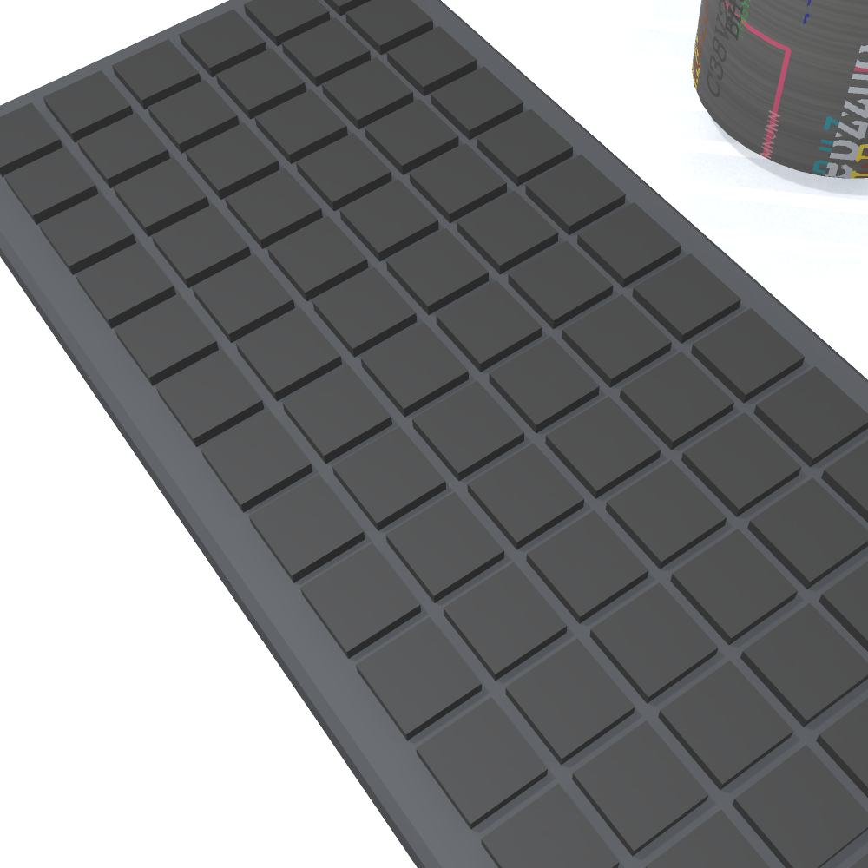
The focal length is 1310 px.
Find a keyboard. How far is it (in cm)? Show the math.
Position in the image: (468, 434)
Endpoints: (245, 614), (746, 272)
Apparent span = √((746 − 245)² + (614 − 272)²) = 607 px
Physical span ≈ 12.9 cm
Distance from the camera = focal length × physical span / apparent span = 1310 × 12.9 / 607 = 27.8 cm
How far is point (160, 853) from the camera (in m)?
0.23
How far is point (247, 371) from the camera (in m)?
0.28
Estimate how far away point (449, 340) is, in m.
0.28
